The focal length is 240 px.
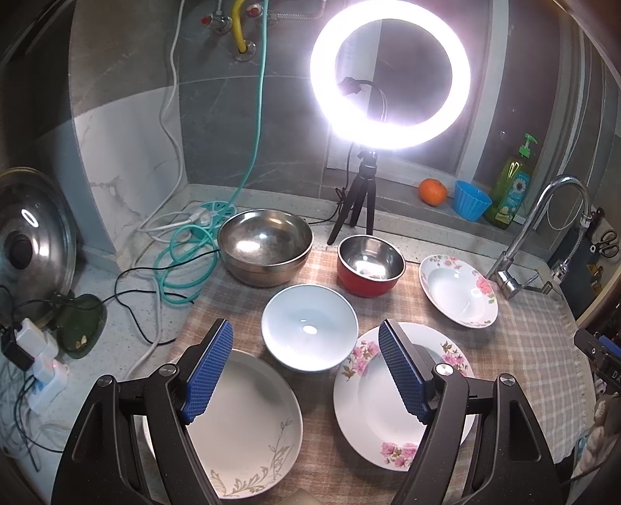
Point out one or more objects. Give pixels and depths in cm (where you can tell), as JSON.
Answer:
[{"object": "large steel bowl", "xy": [266, 245], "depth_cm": 39.2}, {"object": "pink-flower plate", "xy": [388, 400], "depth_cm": 24.9}, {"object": "pale blue bowl", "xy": [309, 331], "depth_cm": 29.6}, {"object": "red bowl", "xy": [371, 264], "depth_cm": 40.5}, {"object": "leaf-pattern plate", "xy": [248, 423], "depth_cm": 22.0}, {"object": "checked cloth", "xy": [535, 342]}]

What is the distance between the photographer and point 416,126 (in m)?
0.329

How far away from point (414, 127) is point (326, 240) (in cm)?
29.8

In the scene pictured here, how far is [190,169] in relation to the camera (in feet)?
1.801

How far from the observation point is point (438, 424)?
0.156 ft

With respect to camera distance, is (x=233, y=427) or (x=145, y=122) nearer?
(x=233, y=427)

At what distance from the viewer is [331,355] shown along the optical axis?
0.859 ft

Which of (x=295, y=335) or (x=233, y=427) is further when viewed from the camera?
(x=295, y=335)

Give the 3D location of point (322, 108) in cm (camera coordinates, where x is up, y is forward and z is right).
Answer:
(22.6, 30.9, 2.4)

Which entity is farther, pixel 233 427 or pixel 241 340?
pixel 241 340

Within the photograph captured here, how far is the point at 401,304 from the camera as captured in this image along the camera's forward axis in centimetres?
36.6

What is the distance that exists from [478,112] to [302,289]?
0.640 meters

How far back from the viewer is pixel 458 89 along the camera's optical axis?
256 mm

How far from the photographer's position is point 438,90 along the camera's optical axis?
42.8 cm

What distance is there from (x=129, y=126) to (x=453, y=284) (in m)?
0.705

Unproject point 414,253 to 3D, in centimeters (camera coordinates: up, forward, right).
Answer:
(1.0, 52.2, 25.5)

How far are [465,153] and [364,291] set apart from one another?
0.517m

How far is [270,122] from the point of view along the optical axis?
1.477 ft
